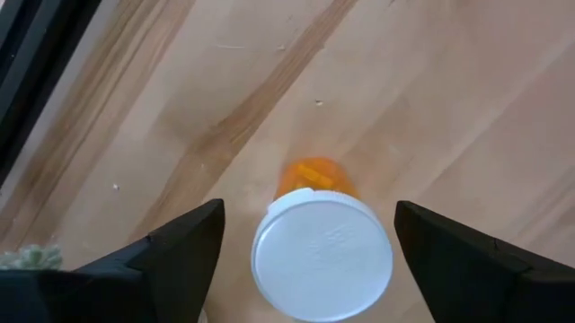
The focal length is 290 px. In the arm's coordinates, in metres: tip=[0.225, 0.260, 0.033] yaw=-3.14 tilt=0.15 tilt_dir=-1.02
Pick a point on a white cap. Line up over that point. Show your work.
White cap: pixel (322, 256)
Where the gripper would land: (316, 214)
Error right in the picture ≈ 0.001 m
Error up in the picture ≈ -0.003 m
Picture right, in the arm's axes = (cos(yaw), sin(yaw)) = (cos(-3.14), sin(-3.14)) = (-1.000, -0.002)
Picture up, in the arm's axes = (-sin(yaw), cos(yaw)) = (0.002, -1.000)
Move = error right × picture right + error up × picture up = 0.001 × (-1.000, -0.002) + (-0.003) × (0.002, -1.000) = (-0.001, 0.003) m
Goal = tip + move = (0.225, 0.260) + (-0.001, 0.003) = (0.224, 0.263) m
Distance to move = √((-0.001)² + 0.003²) = 0.003 m
Lined up before moving (within 0.02 m)? 0.003 < 0.02, so yes
